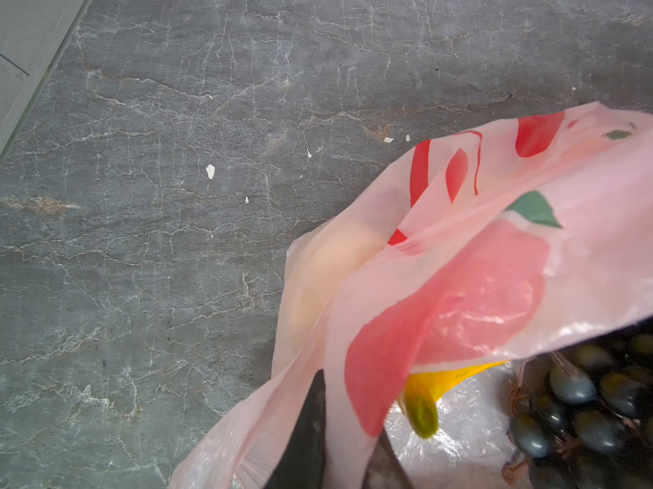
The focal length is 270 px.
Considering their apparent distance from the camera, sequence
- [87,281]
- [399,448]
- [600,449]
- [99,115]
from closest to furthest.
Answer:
[600,449], [399,448], [87,281], [99,115]

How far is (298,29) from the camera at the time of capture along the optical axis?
0.703 feet

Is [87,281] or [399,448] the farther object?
[87,281]

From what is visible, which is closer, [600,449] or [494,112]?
[600,449]

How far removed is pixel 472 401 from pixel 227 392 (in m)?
0.149

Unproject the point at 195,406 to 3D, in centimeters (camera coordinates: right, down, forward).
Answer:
(-7.9, 9.1, 17.2)

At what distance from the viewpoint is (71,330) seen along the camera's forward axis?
0.602ft

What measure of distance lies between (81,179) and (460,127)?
27.6 cm

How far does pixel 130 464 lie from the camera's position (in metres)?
0.169

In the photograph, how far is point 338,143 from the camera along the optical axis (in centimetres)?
19.6

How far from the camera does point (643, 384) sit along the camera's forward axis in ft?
0.397

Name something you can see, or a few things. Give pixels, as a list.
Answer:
- yellow banana [455, 376]
- pink plastic bag [540, 254]

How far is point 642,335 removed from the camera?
0.131 m

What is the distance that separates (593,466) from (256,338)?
18.1cm

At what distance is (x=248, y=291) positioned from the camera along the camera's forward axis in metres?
0.182

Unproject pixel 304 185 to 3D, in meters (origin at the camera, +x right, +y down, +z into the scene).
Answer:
(-0.015, -0.039, 0.192)

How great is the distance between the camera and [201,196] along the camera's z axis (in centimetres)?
19.5

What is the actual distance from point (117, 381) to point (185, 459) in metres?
0.061
